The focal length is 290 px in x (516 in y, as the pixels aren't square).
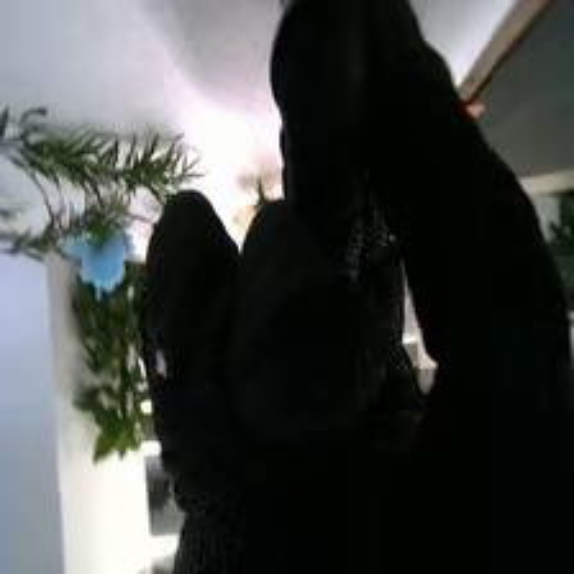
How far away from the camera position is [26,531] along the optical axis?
2.135 metres

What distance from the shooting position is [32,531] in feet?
7.014

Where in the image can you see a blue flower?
[98, 260]

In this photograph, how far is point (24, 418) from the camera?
2.136 meters

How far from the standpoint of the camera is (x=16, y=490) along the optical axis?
83.87 inches

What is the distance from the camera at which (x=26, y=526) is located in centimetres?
213.5

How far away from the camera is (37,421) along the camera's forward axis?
2.146 metres
